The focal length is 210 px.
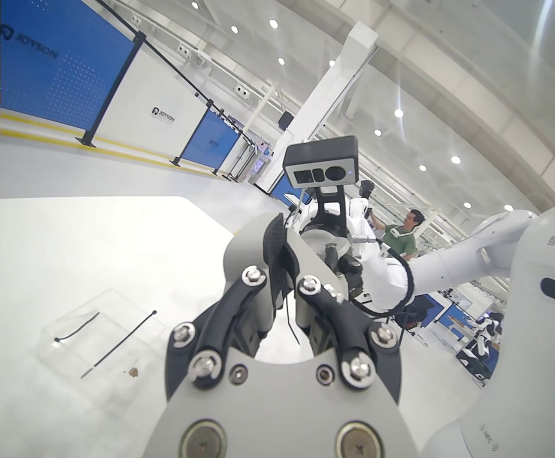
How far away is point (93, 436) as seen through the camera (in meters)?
0.17

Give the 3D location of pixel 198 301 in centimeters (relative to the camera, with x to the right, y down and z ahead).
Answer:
(-16.5, 14.3, 40.5)

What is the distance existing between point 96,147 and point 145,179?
547 mm

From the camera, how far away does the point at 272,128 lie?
5.45 meters

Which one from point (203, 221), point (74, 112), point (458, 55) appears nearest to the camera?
point (203, 221)

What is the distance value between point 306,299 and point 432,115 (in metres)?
5.66

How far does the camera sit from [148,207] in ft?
1.87

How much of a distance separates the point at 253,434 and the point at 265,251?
2.55 inches

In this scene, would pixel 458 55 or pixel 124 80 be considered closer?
pixel 124 80

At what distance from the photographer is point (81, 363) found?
21.0 centimetres

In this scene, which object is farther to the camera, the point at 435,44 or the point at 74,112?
the point at 435,44

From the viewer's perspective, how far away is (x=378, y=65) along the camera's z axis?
4102mm

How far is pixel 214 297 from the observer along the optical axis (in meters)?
0.45

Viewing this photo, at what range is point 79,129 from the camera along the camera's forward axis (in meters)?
1.82

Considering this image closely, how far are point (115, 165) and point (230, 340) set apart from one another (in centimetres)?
271.0

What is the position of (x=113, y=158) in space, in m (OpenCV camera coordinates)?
(-1.806, -0.754, 2.141)

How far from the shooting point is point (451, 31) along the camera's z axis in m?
2.91

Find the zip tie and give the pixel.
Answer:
(293, 332)
